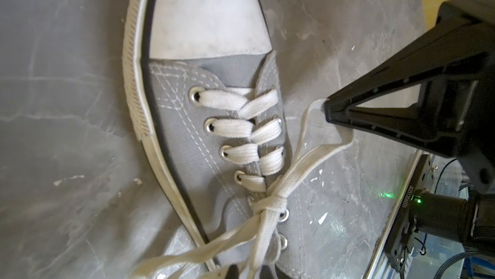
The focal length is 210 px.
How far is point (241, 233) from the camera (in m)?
0.11
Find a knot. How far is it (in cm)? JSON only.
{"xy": [274, 202], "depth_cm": 10.4}
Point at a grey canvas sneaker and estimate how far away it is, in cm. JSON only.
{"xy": [203, 87], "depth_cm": 10.1}
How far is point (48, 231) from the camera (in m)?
0.10
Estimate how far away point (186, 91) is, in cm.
10.1
